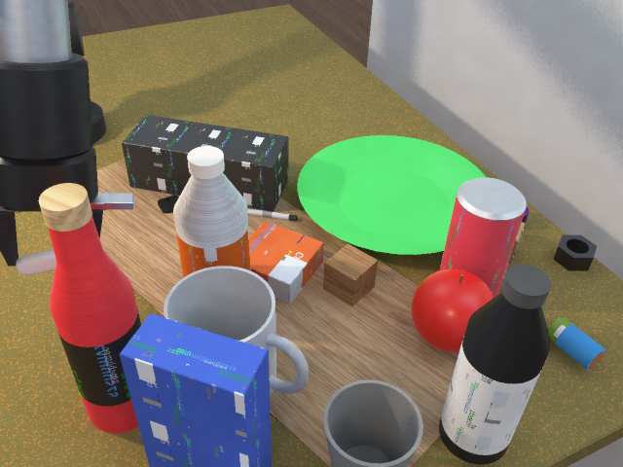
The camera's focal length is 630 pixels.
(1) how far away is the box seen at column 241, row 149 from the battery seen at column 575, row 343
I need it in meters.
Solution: approx. 0.420 m
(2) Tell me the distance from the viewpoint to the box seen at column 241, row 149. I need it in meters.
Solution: approx. 0.748 m
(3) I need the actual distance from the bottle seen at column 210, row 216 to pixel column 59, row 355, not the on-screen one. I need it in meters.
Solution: approx. 0.211 m
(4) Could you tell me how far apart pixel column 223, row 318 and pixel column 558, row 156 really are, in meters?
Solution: approx. 0.673 m
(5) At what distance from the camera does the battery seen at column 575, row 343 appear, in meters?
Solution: approx. 0.596 m
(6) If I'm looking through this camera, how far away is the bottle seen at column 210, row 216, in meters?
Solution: approx. 0.534 m
